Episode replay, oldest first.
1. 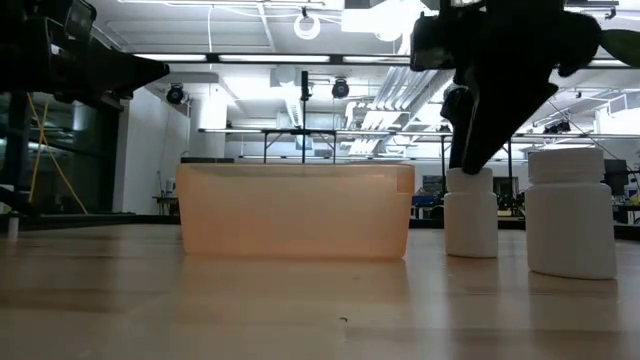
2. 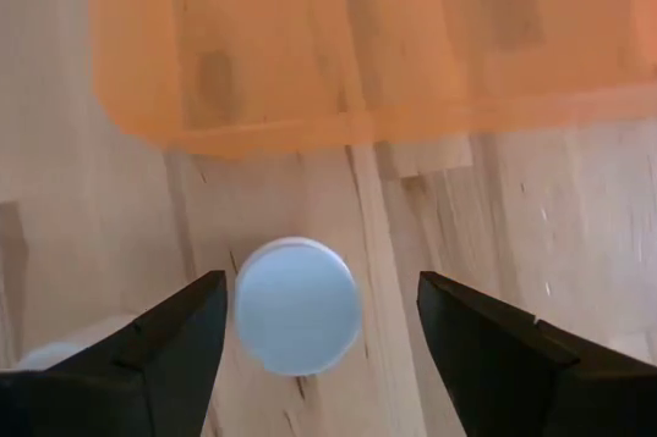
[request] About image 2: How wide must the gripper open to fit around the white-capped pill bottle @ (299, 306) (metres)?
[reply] 0.036 m
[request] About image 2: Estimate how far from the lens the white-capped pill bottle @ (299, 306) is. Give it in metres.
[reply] 0.110 m
